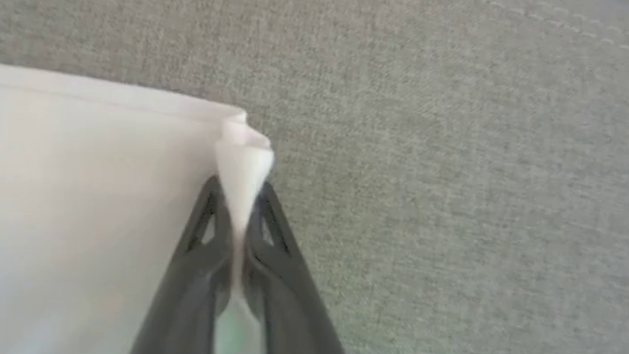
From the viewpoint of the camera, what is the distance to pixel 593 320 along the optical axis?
0.160 meters

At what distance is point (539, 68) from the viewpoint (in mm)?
154

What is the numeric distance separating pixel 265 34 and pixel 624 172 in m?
0.127

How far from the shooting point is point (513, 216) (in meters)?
0.154

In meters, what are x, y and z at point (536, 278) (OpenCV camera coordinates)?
(0.069, 0.032, 0.155)

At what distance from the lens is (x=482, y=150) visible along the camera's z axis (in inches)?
5.98

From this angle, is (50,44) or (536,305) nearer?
(50,44)

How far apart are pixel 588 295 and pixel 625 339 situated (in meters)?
0.020

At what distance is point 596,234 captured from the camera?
0.529 feet

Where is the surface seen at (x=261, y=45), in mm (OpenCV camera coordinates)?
(-16, -40, 131)

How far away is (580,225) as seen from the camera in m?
0.160

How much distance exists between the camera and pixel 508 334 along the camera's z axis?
152mm

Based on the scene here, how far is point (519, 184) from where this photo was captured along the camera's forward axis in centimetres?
15.5

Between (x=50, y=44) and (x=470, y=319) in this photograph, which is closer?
(x=50, y=44)

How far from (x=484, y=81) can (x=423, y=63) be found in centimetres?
2.1

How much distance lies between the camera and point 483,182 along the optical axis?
0.152 metres

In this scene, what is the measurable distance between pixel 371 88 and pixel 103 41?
85mm

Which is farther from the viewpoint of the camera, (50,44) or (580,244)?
(580,244)

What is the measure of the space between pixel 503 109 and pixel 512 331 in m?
0.070

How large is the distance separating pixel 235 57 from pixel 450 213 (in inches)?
3.26

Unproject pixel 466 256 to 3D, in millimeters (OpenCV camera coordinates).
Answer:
(46, 24, 149)
